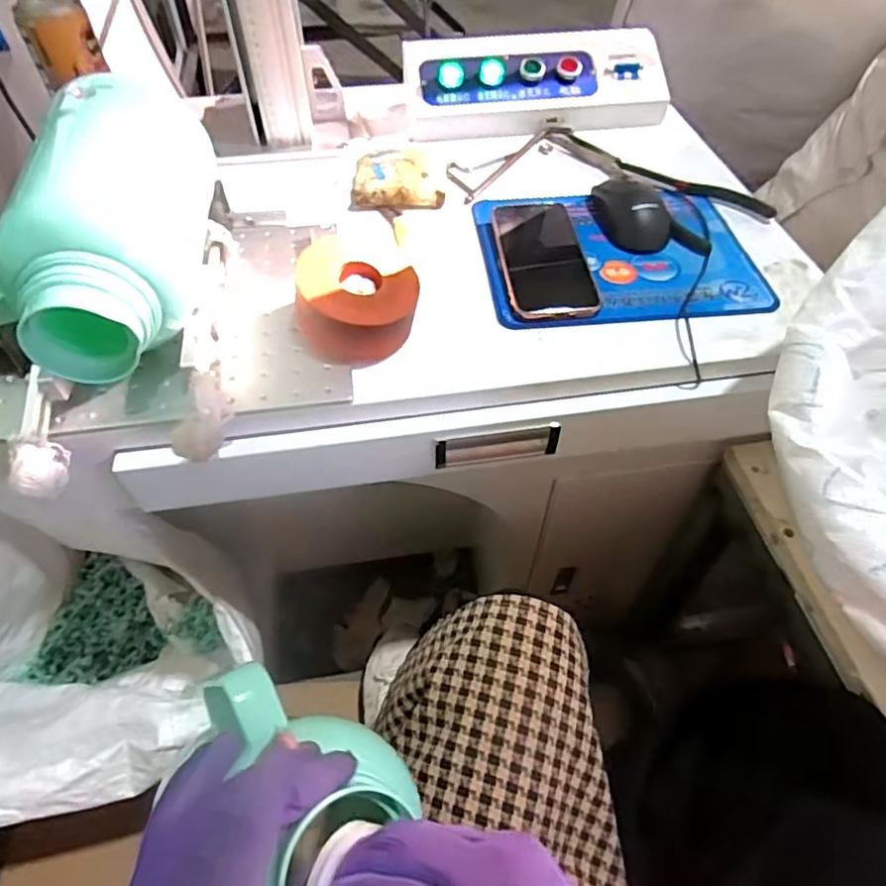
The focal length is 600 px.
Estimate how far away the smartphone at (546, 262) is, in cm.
57.1
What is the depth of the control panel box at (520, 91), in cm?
74.7
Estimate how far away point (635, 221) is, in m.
0.588
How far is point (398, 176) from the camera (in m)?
0.640
